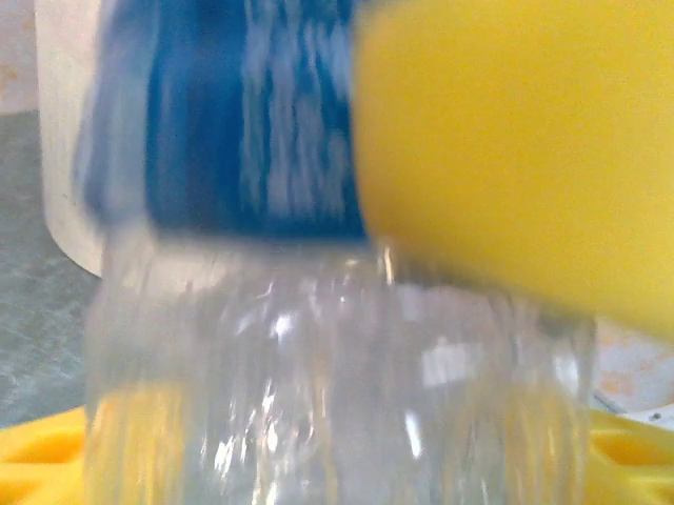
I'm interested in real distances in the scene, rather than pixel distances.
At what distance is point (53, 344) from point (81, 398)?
2.19 inches

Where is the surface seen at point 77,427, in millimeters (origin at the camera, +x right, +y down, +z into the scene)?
(-45, 31, 72)

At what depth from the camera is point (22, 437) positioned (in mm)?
69

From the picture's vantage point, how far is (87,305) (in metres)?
0.388

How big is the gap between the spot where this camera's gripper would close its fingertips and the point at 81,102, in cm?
30.1

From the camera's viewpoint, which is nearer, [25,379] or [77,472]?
[77,472]

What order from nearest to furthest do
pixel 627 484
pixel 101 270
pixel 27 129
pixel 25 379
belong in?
pixel 627 484 < pixel 25 379 < pixel 101 270 < pixel 27 129

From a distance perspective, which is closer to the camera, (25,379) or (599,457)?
(599,457)

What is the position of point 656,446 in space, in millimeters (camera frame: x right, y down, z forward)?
(54, 32, 69)

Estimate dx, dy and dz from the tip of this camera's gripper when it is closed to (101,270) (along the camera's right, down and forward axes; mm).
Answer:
(-227, -18, 311)

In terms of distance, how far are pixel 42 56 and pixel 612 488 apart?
1.284 ft

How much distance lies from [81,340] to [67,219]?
0.365 feet

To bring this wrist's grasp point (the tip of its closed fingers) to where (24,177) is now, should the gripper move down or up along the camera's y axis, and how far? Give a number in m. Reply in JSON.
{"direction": "up", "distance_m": 0.119}

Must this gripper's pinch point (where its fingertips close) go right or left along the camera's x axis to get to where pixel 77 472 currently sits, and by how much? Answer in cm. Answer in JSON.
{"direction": "left", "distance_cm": 3.9}

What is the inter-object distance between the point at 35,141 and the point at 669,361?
928mm

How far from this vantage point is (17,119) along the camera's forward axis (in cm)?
50.6

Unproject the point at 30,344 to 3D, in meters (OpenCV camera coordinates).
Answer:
(-0.252, 0.076, 0.342)

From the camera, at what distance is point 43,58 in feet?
0.988

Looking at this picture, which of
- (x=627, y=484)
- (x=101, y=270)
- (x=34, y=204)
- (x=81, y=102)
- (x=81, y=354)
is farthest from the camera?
(x=34, y=204)

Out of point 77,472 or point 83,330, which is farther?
point 83,330

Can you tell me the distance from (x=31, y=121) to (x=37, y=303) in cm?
28.2

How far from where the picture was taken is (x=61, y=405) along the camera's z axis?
0.323 metres

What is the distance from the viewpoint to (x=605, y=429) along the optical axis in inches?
2.84

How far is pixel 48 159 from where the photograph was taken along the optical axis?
0.352 m

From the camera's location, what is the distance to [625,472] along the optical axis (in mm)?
59

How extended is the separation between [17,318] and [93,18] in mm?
255

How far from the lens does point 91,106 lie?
0.286 metres
